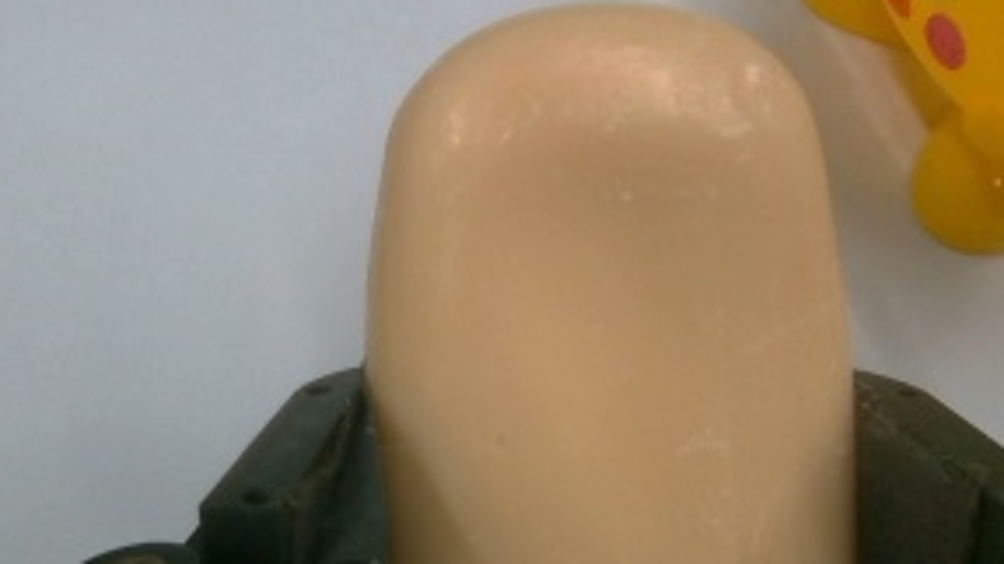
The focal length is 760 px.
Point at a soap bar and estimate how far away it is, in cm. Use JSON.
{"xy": [617, 408], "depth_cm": 7.6}
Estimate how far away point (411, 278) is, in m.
0.079
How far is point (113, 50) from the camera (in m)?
0.176
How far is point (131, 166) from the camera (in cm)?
16.7
